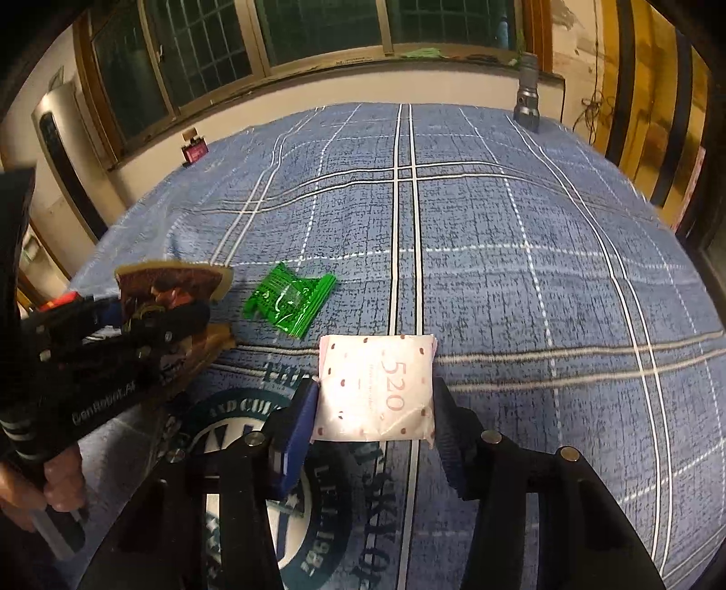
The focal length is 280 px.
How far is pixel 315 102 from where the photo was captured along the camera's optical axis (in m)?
0.978

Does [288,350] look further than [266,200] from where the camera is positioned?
No

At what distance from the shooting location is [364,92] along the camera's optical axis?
0.927 metres

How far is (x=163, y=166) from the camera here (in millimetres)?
1220

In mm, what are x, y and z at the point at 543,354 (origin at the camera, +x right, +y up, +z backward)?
(90, -21, -125)

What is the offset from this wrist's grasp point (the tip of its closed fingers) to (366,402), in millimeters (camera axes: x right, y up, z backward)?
(-3, 0, 19)

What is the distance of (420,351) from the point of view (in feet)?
0.390

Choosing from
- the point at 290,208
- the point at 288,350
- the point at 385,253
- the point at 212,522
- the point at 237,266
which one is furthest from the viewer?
the point at 290,208

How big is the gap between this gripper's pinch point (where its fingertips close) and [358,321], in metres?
0.044

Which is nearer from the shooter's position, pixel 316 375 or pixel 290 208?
pixel 316 375

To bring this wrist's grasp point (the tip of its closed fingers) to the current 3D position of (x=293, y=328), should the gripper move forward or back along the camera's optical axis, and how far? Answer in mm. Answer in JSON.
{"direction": "forward", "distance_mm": 24}

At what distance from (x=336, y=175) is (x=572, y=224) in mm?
198

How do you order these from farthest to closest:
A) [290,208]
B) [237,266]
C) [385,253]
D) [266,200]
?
[266,200], [290,208], [237,266], [385,253]

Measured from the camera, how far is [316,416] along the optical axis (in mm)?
113

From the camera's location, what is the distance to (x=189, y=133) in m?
0.425

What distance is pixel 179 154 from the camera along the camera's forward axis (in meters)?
1.174

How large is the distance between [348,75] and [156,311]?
125.1cm

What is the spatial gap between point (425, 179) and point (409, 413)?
174 millimetres

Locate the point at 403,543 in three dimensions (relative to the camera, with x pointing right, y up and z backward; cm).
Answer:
(1.4, -9.6, -8.7)

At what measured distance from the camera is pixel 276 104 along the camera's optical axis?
98.3 centimetres

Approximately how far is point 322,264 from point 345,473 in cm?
13.0

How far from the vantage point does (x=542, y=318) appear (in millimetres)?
134

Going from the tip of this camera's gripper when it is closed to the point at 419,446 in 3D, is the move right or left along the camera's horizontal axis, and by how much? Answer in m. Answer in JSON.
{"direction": "right", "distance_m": 0.021}

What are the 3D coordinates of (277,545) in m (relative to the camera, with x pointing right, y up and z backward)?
(-0.041, -0.104, -0.088)

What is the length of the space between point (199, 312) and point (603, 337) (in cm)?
24.0

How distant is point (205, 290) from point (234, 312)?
0.087ft

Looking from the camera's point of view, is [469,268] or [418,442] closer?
[418,442]
